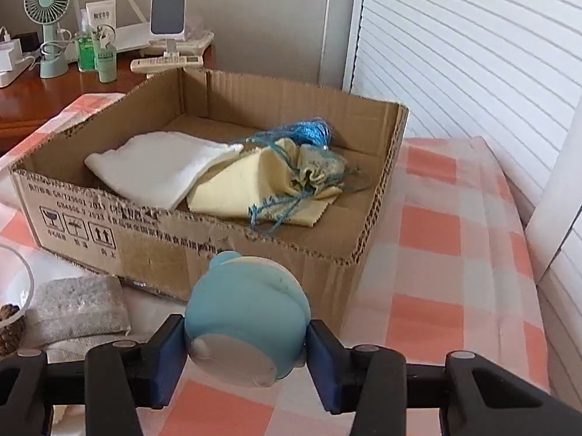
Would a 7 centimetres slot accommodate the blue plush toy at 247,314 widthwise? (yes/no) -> yes
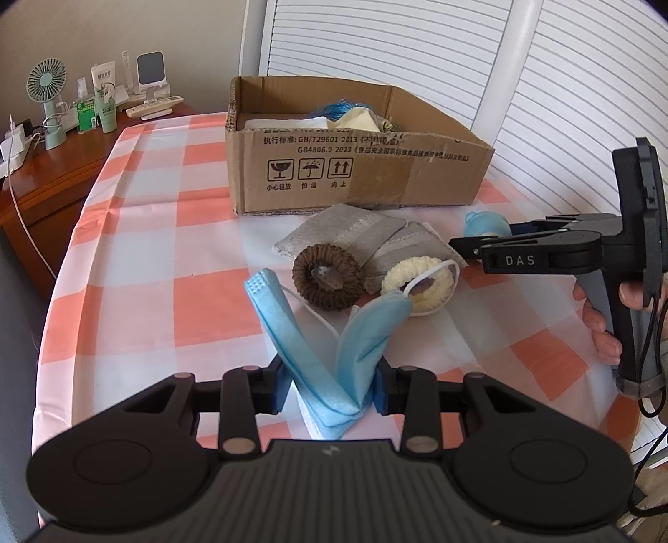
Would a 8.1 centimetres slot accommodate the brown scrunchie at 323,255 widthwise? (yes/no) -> yes
